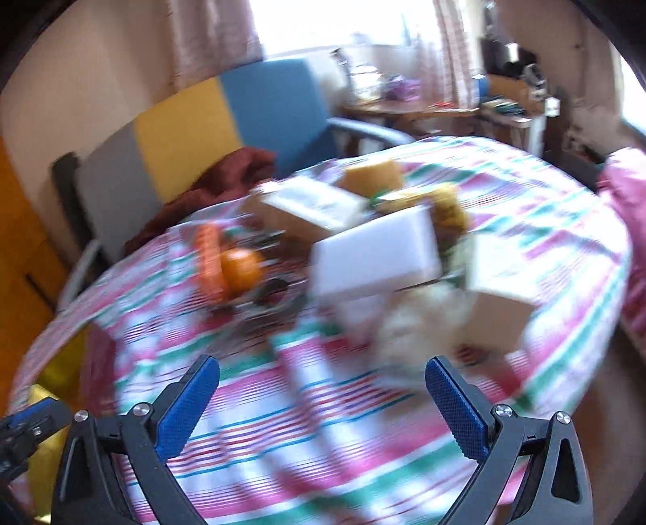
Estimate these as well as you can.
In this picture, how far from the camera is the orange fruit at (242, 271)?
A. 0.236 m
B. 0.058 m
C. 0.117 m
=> A
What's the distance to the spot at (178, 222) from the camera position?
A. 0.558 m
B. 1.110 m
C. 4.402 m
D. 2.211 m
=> A
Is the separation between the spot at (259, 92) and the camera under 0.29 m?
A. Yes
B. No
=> B
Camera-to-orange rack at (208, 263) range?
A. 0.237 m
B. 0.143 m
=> A
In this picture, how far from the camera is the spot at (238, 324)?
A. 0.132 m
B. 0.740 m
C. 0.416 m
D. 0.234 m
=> D
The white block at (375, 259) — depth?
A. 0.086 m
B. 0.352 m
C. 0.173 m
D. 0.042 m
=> C
